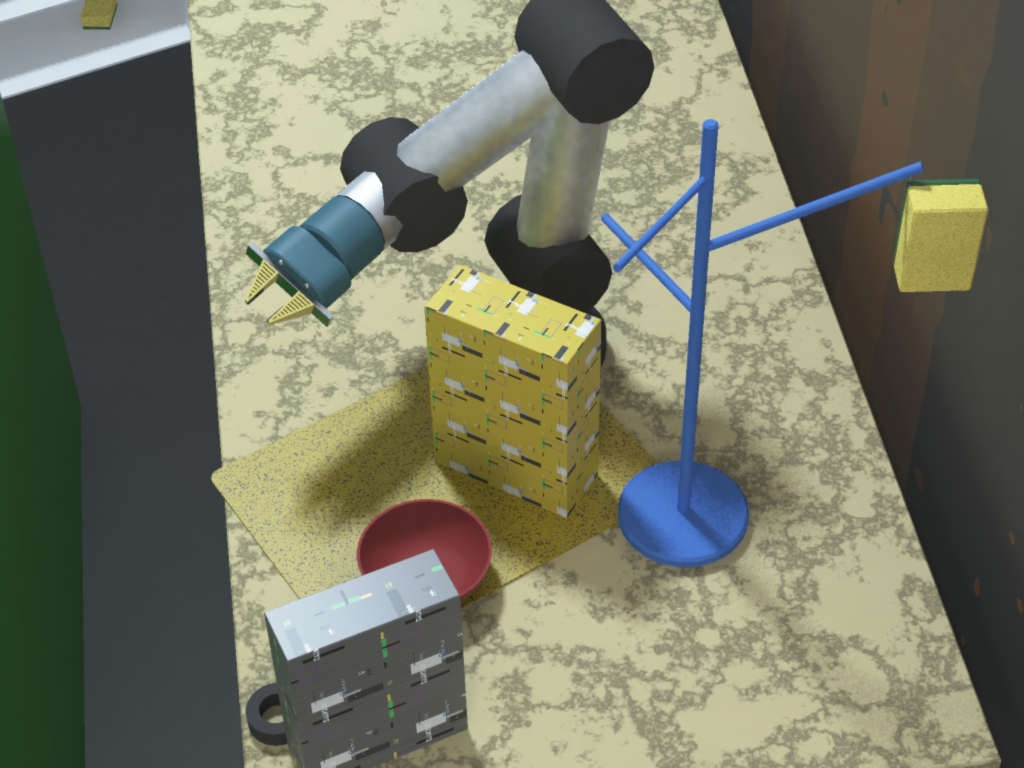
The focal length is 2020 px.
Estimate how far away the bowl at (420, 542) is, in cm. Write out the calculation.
Actual size ≈ 12.6 cm
Edge pixels: (365, 528), (490, 560)
Apparent size = sqrt((490 - 365)^2 + (560 - 528)^2) = 129 px
Distance = focal length * actual size / apparent size = 2020 * 12.6 / 129 = 197.3 cm
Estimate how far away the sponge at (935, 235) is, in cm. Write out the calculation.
Actual size ≈ 7.1 cm
Edge pixels: (897, 235), (982, 235)
Apparent size = 982 - 897 = 85 px
Distance = focal length * actual size / apparent size = 2020 * 7.1 / 85 = 168.7 cm
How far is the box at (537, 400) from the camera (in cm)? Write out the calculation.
Actual size ≈ 18.0 cm
Edge pixels: (428, 358), (598, 424)
Apparent size = sqrt((598 - 428)^2 + (424 - 358)^2) = 182 px
Distance = focal length * actual size / apparent size = 2020 * 18.0 / 182 = 199.8 cm
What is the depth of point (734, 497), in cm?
201.6
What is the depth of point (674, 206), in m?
1.635
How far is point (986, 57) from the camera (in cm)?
179.7
